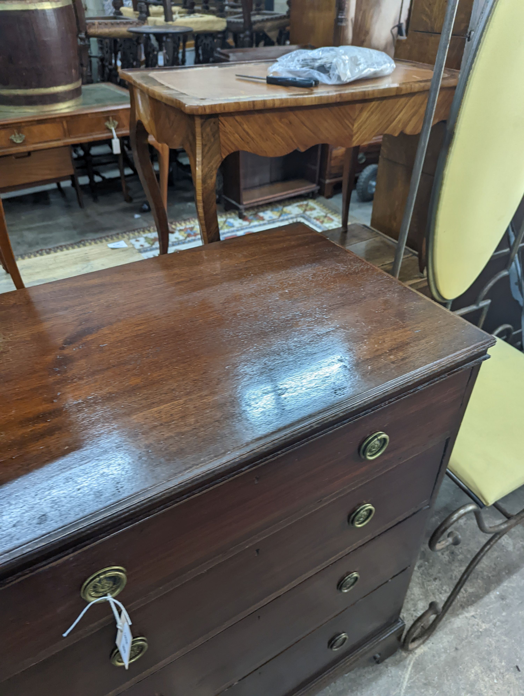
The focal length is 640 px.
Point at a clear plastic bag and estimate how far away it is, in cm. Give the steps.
Position in the image: (334, 64)
Edges: (268, 68), (394, 62)
Apparent span = √((394 − 268)² + (68 − 62)²) = 126 px
Actual span ≈ 30.5 cm
Distance = focal length × actual span / apparent span = 640 × 30.5 / 126 = 154.9 cm
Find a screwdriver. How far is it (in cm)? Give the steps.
Position in the image: (283, 81)
Edges: (234, 76), (317, 84)
Apparent span = √((317 − 234)² + (84 − 76)²) = 83 px
Actual span ≈ 19.0 cm
Distance = focal length × actual span / apparent span = 640 × 19.0 / 83 = 146.5 cm
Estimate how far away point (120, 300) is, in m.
1.053
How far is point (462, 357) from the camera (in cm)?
95.2
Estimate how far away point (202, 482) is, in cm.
81.4
